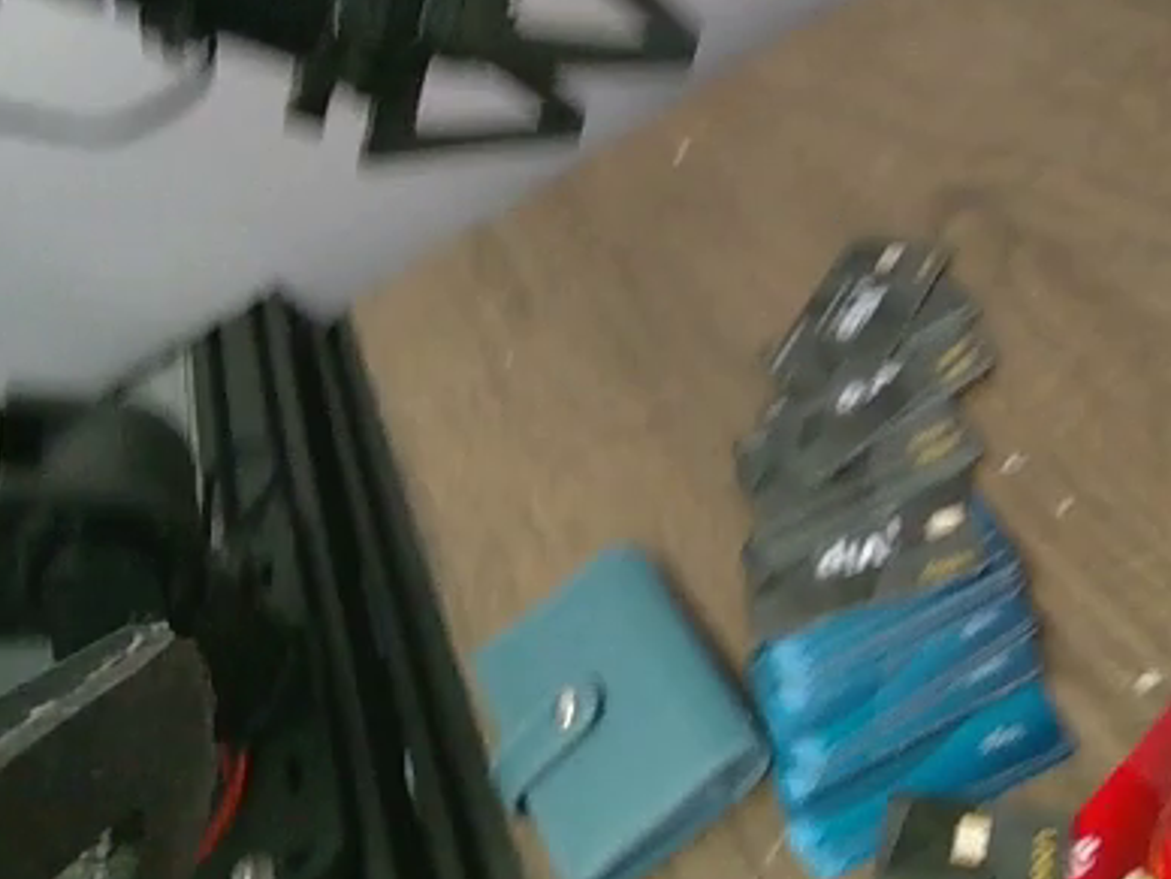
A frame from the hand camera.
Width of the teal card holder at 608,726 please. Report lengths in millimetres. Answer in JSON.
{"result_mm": 82}
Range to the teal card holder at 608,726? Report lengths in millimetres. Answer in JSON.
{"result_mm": 385}
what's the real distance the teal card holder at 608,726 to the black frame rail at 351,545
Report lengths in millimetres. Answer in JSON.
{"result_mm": 194}
